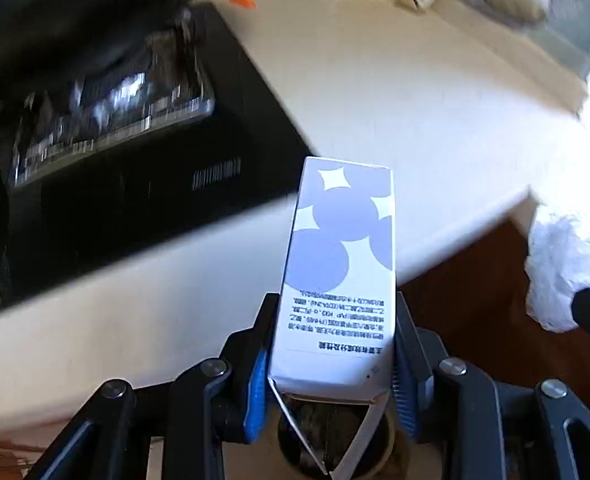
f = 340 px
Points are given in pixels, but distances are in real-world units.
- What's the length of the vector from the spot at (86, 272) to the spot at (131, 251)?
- The spot at (86, 272) and the spot at (131, 251) are 4.0 cm apart.
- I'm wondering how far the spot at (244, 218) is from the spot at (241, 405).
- The spot at (241, 405) and the spot at (244, 218) are 17.6 cm apart.
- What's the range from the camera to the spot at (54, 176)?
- In this image, the depth of the spot at (54, 176) is roughly 26.3 cm.
